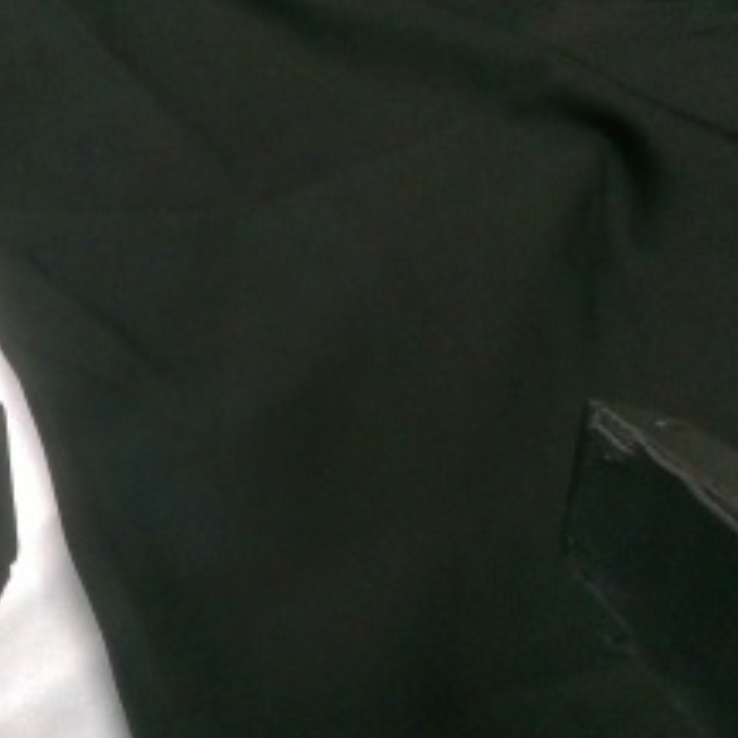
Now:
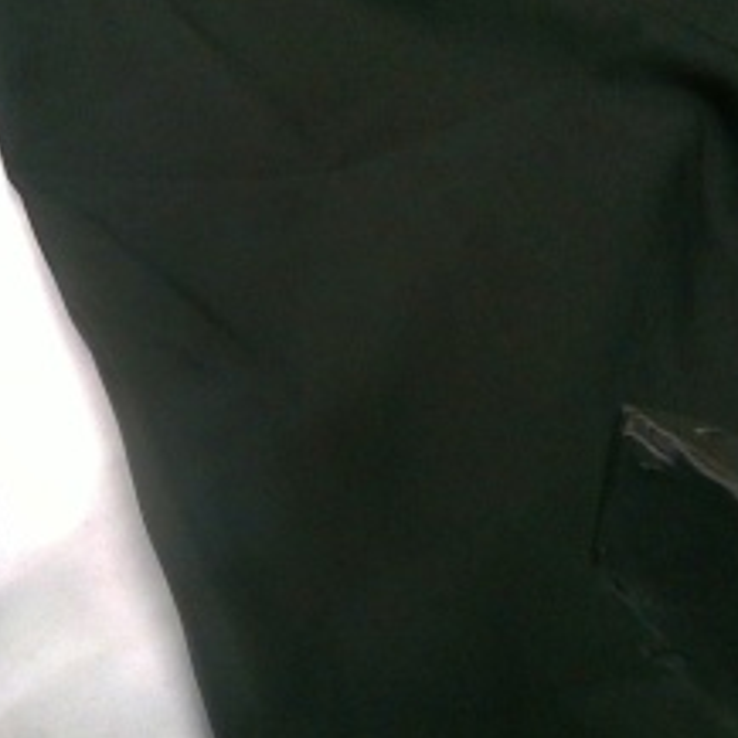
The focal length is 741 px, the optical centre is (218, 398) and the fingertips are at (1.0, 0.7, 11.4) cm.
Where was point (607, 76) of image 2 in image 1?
[515, 113]
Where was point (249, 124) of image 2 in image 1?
[178, 158]
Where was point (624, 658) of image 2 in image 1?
[546, 658]
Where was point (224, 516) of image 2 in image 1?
[145, 535]
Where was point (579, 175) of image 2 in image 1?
[490, 207]
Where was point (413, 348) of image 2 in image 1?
[331, 373]
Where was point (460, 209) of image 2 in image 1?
[378, 240]
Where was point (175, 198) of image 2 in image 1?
[105, 231]
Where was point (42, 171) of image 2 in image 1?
out of view
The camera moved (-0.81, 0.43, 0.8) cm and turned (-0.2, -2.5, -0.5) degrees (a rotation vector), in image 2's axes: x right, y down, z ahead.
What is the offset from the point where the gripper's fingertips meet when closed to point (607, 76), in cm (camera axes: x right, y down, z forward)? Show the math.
In image 1: (515, 113)
Lens distortion: small
Without the rotation = (515, 113) rotated by (0.2, 2.5, 0.5) degrees = (556, 107)
Disparity in x = 556 - 607 = -51 px
Pixels from centre = 556 - 218 = 338 px
Depth = (focal length * move right - pixels from centre * move ahead) / disparity = (741 * (-0.81) - 338 * 0.8) / (-51) = (-600.21 - 270.4) / (-51) = -870.61 / (-51) = 17.1 cm
Right of the camera = (x - centre x) * depth / focal length = (607 - 218) * 17.1 / 741 = 9.0 cm
Down from the camera = (y - centre y) * depth / focal length = (76 - 398) * 17.1 / 741 = -7.4 cm
Offset = (right, down, depth) - fingertips = (9.0, -7.4, 17.1) - (1.0, 0.7, 11.4) = (8.0, -8.1, 5.7) cm
Between the fingers? no
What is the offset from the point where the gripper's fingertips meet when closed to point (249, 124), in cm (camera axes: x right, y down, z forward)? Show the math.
In image 1: (178, 158)
Lens distortion: small
Without the rotation = (178, 158) rotated by (0.2, 2.5, 0.5) degrees = (212, 155)
Disparity in x = 212 - 249 = -37 px
Pixels from centre = 212 - 218 = -6 px
Depth = (focal length * move right - pixels from centre * move ahead) / disparity = (741 * (-0.81) - (-6) * 0.8) / (-37) = (-600.21 - (-4.8)) / (-37) = -595.41 / (-37) = 16.1 cm
Right of the camera = (x - centre x) * depth / focal length = (249 - 218) * 16.1 / 741 = 0.7 cm
Down from the camera = (y - centre y) * depth / focal length = (124 - 398) * 16.1 / 741 = -6.0 cm
Offset = (right, down, depth) - fingertips = (0.7, -6.0, 16.1) - (1.0, 0.7, 11.4) = (-0.3, -6.7, 4.7) cm
Between the fingers? no
